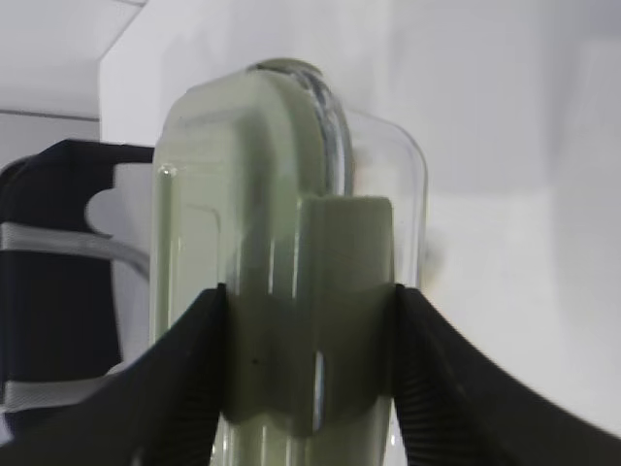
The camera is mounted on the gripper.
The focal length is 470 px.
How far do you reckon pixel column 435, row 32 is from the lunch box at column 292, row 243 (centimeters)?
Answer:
About 23.8 centimeters
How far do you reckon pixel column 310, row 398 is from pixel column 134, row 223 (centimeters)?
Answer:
About 35.1 centimeters
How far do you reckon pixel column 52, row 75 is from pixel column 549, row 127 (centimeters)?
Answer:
About 102.3 centimeters
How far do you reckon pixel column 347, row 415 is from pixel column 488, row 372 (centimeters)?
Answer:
About 3.7 centimeters
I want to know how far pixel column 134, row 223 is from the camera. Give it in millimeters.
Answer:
About 413 millimeters
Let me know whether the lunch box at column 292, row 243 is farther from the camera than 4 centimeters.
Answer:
Yep
